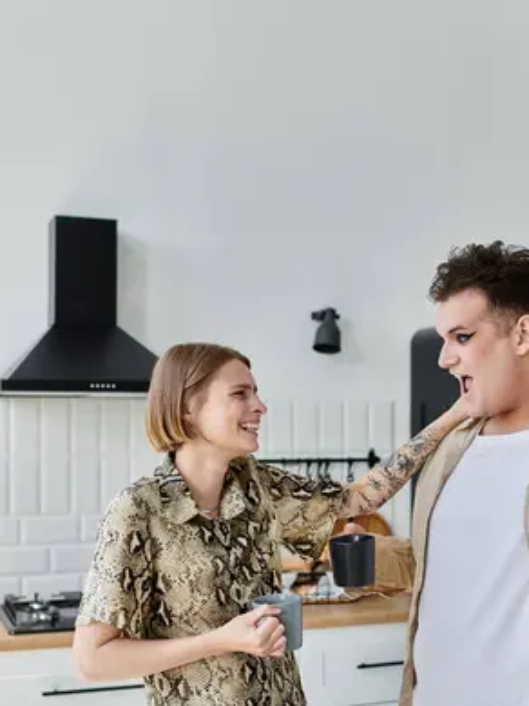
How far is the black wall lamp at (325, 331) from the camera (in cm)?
382.0
